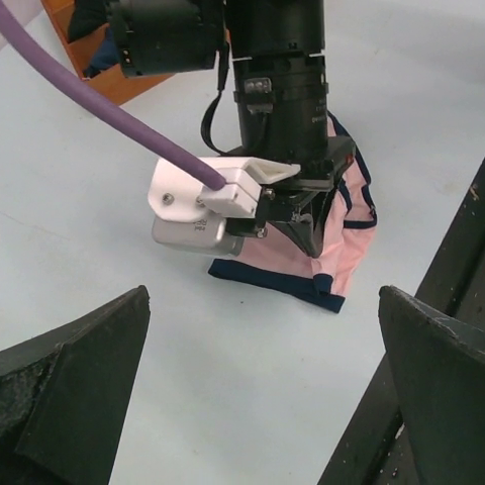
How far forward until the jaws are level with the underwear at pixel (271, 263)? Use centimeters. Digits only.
15.2
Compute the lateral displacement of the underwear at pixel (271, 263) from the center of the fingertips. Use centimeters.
right by 0.6
